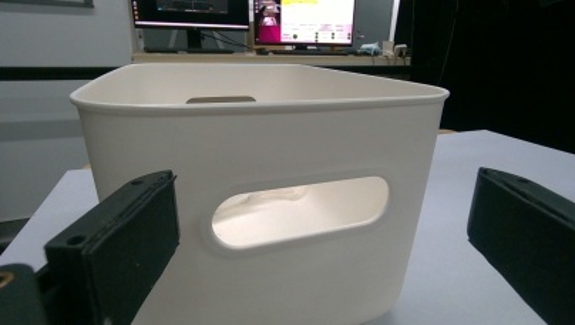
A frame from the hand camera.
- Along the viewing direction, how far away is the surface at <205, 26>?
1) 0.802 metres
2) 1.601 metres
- 2) 1.601 metres
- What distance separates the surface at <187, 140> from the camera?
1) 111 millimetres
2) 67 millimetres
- 1) 111 millimetres
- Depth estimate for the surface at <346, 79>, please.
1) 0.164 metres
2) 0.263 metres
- 2) 0.263 metres
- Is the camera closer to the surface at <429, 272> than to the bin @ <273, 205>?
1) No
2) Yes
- 2) Yes
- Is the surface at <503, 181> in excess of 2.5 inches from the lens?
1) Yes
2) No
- 1) Yes
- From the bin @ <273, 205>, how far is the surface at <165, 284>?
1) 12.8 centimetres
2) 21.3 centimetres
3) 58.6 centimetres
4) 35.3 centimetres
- 2) 21.3 centimetres
